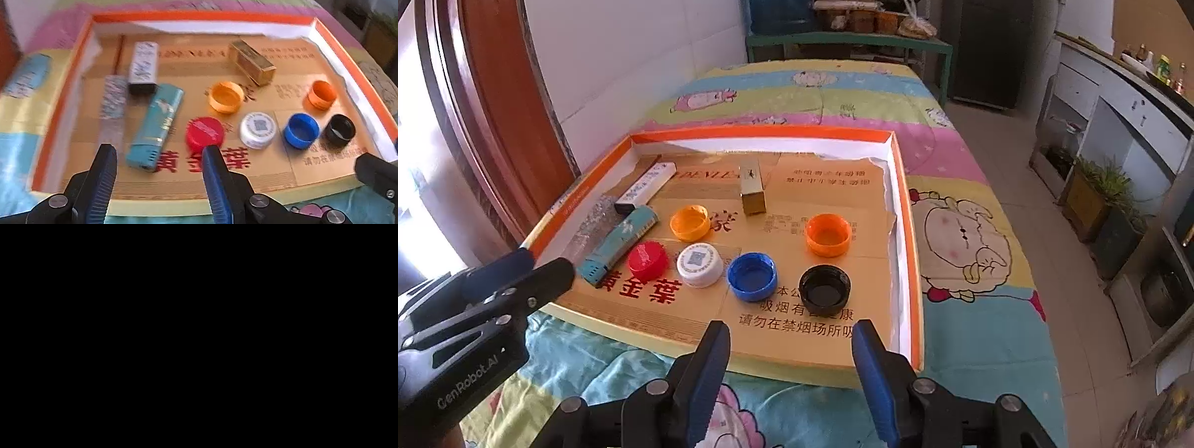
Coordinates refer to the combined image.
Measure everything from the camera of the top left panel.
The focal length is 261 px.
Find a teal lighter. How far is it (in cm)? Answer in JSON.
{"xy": [155, 128], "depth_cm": 19.8}
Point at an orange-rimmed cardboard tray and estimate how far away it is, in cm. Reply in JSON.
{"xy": [200, 17], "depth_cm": 30.9}
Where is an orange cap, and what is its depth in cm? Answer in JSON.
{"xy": [320, 94], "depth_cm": 23.0}
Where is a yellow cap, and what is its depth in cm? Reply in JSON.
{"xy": [226, 96], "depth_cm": 22.9}
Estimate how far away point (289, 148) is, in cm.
19.4
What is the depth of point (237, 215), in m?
0.073
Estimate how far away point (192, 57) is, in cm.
28.6
